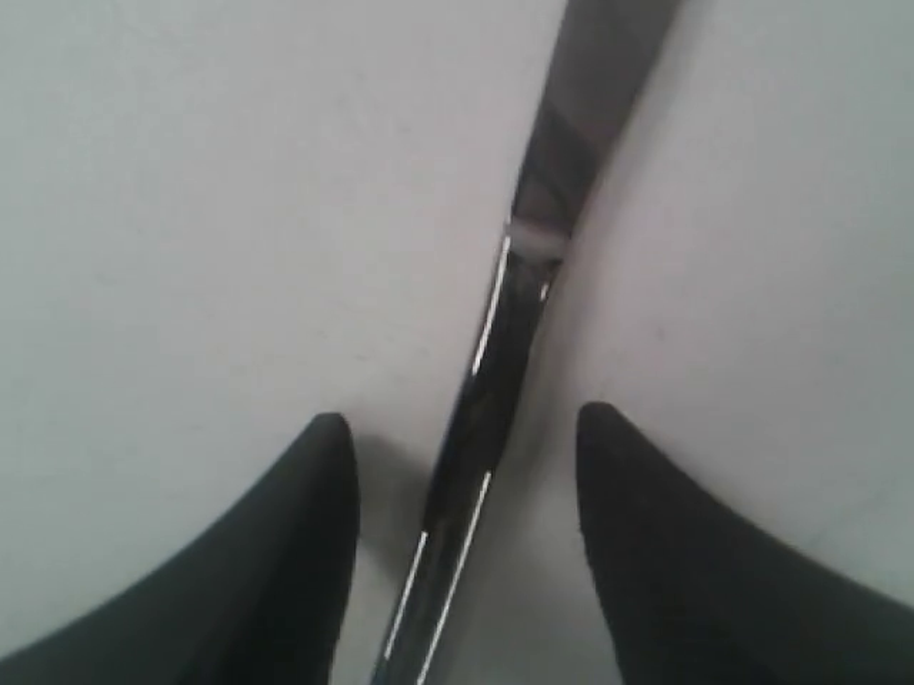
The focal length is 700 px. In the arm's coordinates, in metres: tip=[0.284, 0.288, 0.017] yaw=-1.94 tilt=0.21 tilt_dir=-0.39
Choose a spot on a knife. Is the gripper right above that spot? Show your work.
Knife: at (491, 370)
Going straight down, the gripper lands at: (451, 482)
Offset right in the picture ~ 0.007 m
Offset up in the picture ~ 0.022 m
Picture right, in the arm's axes = (cos(yaw), sin(yaw)) = (cos(-1.94), sin(-1.94)) = (-0.361, -0.933)
Picture up, in the arm's axes = (-sin(yaw), cos(yaw)) = (0.933, -0.361)
Move = offset right * picture right + offset up * picture up = 0.007 * (-0.361, -0.933) + 0.022 * (0.933, -0.361) = (0.018, -0.014) m
Target = tip + move = (0.284, 0.288) + (0.018, -0.014) = (0.302, 0.274) m
Distance to move = sqrt(0.018**2 + (-0.014)**2) = 0.023 m
Lined up (within 0.02 m)? 0.023 >= 0.02, so no
